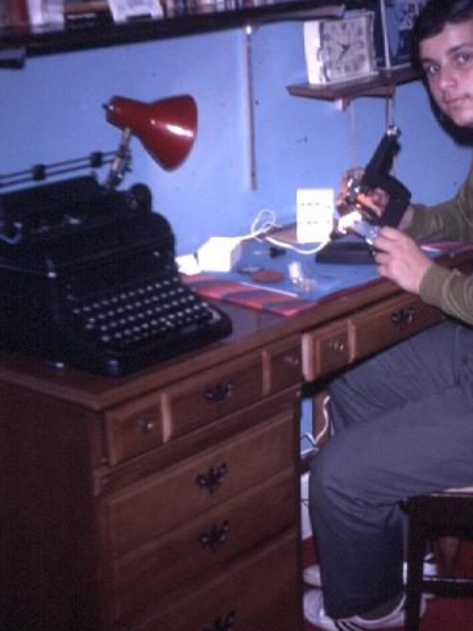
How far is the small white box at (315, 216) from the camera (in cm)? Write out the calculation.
Edges: (314, 188), (314, 243)
True size ≈ 15.2 cm
Size in pixels = 243 - 188 = 55 px
Focal length ≈ 1050 px
Depth = focal length × true size / size in pixels = 1050 × 15.2 / 55 = 290.2 cm
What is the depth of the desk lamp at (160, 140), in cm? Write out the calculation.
Edges: (105, 117), (197, 117)
True size ≈ 21.9 cm
Size in pixels = 197 - 105 = 92 px
Depth = focal length × true size / size in pixels = 1050 × 21.9 / 92 = 249.9 cm
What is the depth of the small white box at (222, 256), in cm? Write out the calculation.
Edges: (196, 253), (241, 253)
True size ≈ 11.2 cm
Size in pixels = 241 - 196 = 45 px
Depth = focal length × true size / size in pixels = 1050 × 11.2 / 45 = 261.3 cm
